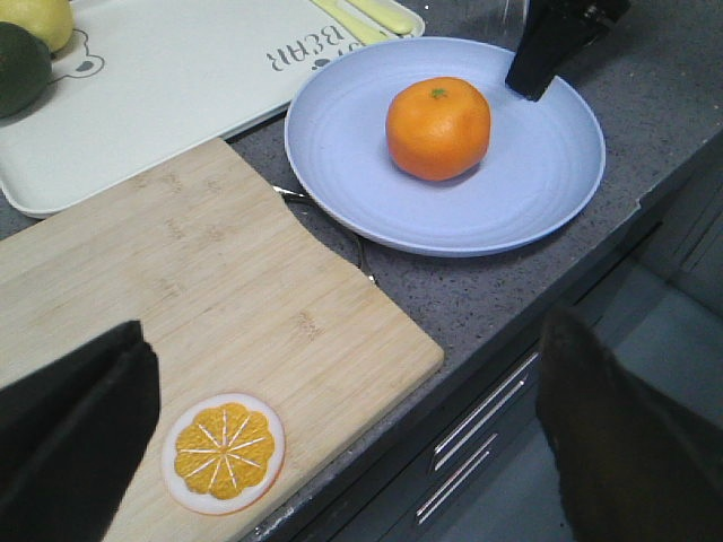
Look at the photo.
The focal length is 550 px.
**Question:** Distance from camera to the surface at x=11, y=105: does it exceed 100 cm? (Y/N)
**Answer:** N

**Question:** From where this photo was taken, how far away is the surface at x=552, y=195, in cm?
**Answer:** 37.7

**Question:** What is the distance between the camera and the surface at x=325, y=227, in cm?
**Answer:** 37.9

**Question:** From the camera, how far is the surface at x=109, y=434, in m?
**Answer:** 0.083

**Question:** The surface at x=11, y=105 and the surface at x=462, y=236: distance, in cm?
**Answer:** 35.9

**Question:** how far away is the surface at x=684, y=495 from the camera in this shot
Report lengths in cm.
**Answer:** 6.6

